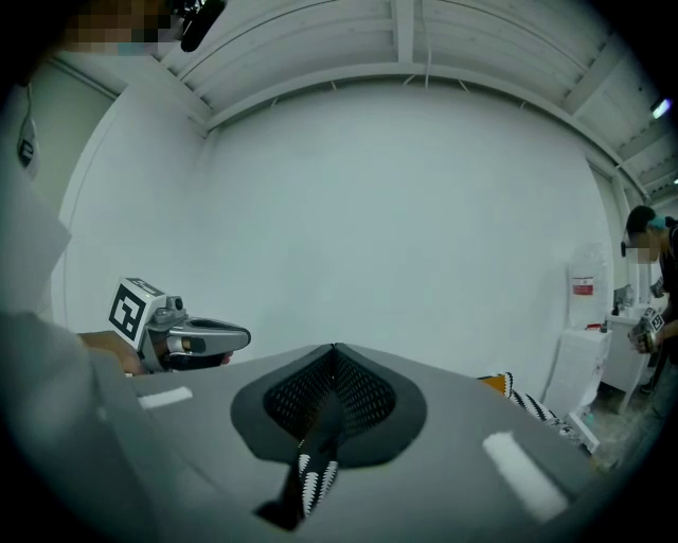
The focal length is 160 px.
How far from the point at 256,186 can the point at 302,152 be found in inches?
16.82

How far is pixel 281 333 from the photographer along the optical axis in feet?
2.968

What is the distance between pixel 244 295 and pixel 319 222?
69.1 cm

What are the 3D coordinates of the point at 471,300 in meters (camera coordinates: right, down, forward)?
(0.734, 0.181, 0.715)

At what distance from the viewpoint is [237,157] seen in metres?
1.166

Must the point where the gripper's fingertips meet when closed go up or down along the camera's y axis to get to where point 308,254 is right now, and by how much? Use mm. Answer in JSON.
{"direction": "up", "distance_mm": 132}

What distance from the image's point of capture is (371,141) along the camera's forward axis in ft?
3.049

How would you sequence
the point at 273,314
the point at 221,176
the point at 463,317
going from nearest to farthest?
the point at 463,317, the point at 273,314, the point at 221,176

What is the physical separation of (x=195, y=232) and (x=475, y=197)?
7.083 feet

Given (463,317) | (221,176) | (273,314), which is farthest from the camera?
(221,176)

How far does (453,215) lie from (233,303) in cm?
150.6

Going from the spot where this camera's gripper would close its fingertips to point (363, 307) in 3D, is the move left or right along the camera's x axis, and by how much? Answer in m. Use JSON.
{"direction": "right", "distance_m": 0.148}

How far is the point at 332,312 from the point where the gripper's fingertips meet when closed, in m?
0.783

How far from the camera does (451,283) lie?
0.752 m

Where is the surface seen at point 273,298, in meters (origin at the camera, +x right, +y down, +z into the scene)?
(-0.390, 0.190, 0.936)

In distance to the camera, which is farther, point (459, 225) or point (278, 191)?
point (278, 191)

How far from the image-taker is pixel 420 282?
2.595 feet

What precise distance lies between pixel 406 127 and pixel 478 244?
3.079 ft

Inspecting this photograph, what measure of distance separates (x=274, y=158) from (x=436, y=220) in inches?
48.60

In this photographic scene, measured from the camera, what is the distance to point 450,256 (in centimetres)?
76.6

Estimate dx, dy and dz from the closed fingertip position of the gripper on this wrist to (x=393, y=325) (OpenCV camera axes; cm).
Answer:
(30.4, 25.2, 69.0)

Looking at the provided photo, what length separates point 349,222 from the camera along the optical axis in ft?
2.953

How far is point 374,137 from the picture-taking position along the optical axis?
928 millimetres

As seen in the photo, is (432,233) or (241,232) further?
(241,232)

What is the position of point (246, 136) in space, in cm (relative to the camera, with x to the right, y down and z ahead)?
(-89.3, -128.8, 118.4)

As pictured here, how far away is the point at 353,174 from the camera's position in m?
0.931

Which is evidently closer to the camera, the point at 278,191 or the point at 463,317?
the point at 463,317
